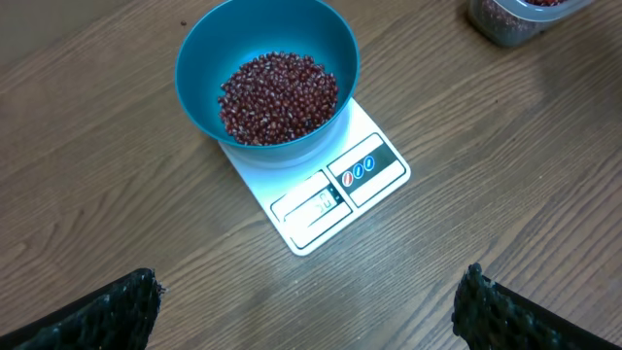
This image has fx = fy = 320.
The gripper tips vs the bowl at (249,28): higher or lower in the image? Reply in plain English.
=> The gripper tips are lower in the image.
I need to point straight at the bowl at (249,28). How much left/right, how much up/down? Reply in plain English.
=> Translate 6.7 centimetres to the left and 6.6 centimetres up.
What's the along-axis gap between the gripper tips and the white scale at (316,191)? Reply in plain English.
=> Around 21.9 centimetres to go.
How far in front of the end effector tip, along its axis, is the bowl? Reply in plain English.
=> Close to 29.8 centimetres.
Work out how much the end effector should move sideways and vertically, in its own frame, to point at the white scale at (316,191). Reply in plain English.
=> To line the gripper up with the white scale at (316,191) in its own frame, it should move 0.5 centimetres to the right and 8.7 centimetres down.
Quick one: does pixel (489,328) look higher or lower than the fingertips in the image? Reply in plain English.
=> Pixel (489,328) is lower in the image.
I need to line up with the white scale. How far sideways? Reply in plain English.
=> 0.5 centimetres to the right to line up with the white scale.
